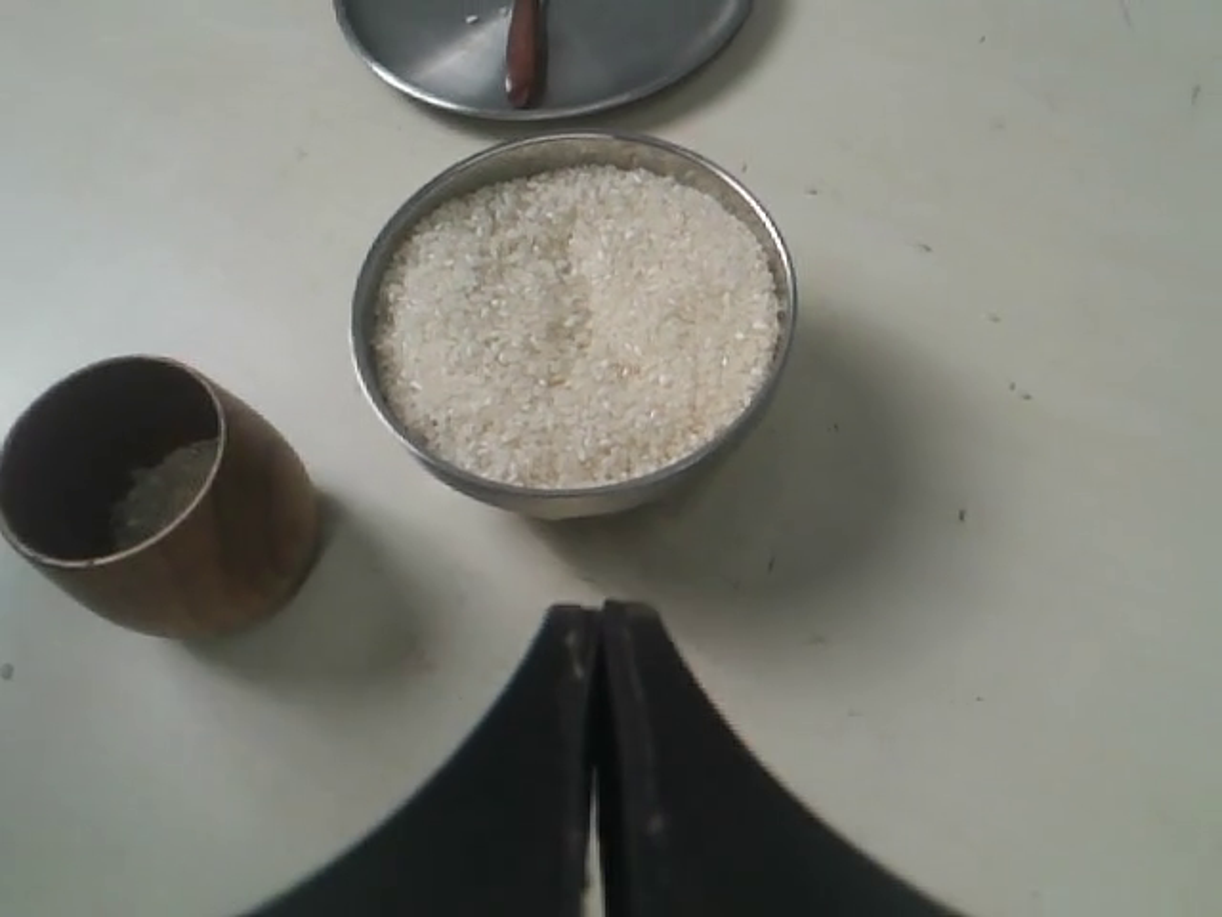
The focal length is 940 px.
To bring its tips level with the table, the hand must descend 18.0 centimeters.
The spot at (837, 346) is 0.0 centimeters above the table.
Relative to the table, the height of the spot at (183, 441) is 3.5 centimeters.
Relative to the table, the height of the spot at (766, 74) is 0.0 centimeters.
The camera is 30.0 centimeters above the table.
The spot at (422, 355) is 6.1 centimeters above the table.
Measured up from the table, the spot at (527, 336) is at 5.5 centimeters.
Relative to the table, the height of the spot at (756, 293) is 5.6 centimeters.
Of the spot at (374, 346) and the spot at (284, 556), the spot at (374, 346) is higher.
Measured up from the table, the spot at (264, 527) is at 4.9 centimeters.
